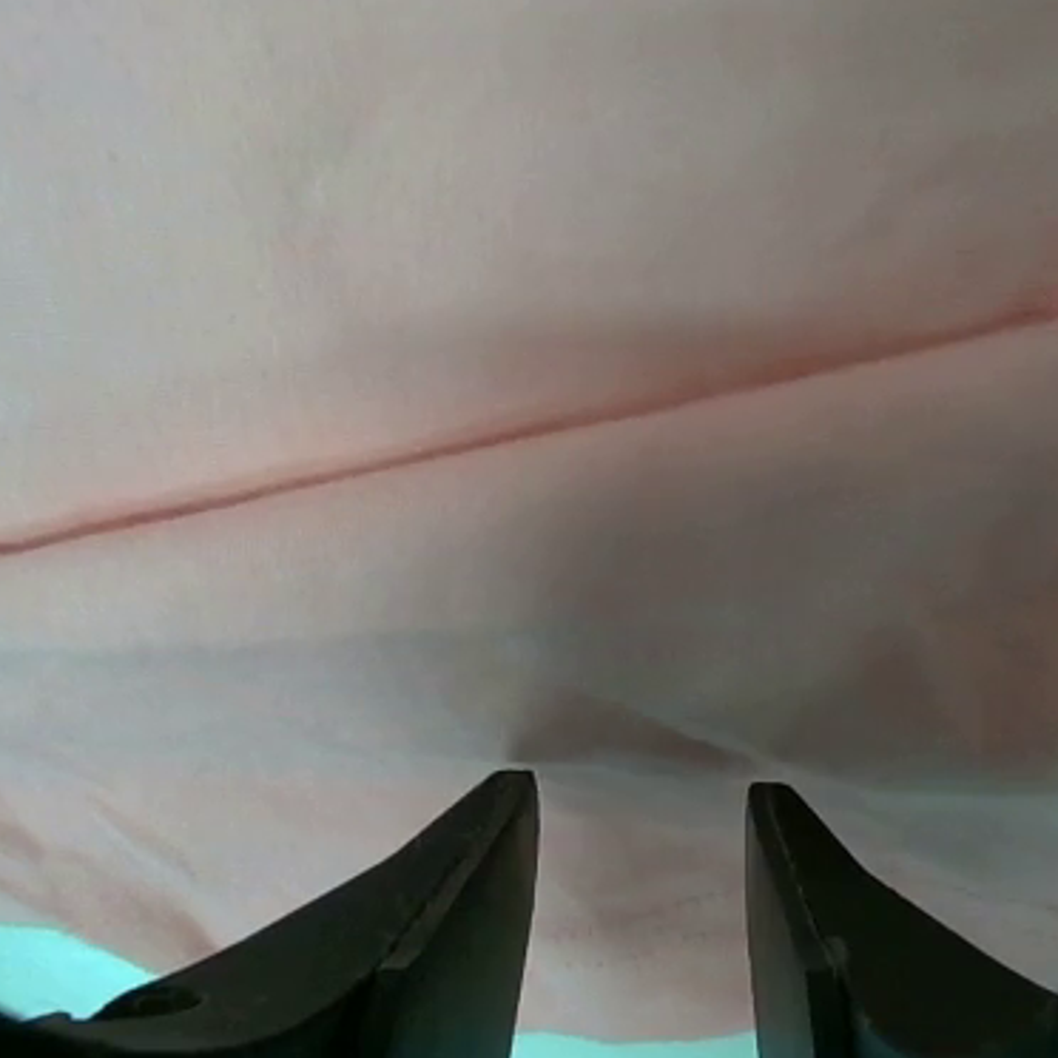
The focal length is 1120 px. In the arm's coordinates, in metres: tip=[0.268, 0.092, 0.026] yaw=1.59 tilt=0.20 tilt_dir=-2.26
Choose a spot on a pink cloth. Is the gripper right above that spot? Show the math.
Pink cloth: pixel (325, 408)
Spot straight below the gripper: (646, 770)
Gap right in the picture ≈ -0.037 m
Gap up in the picture ≈ 0.051 m
Picture right, in the arm's axes = (cos(yaw), sin(yaw)) = (cos(1.59), sin(1.59)) = (-0.019, 1.000)
Picture up, in the arm's axes = (-sin(yaw), cos(yaw)) = (-1.000, -0.019)
Move = gap right × picture right + gap up × picture up = -0.037 × (-0.019, 1.000) + 0.051 × (-1.000, -0.019) = (-0.050, -0.038) m
Goal = tip + move = (0.268, 0.092) + (-0.050, -0.038) = (0.218, 0.054) m
Distance to move = √((-0.050)² + (-0.038)²) = 0.063 m
Lined up (within 0.02 m)? 0.063 ≥ 0.02, so no
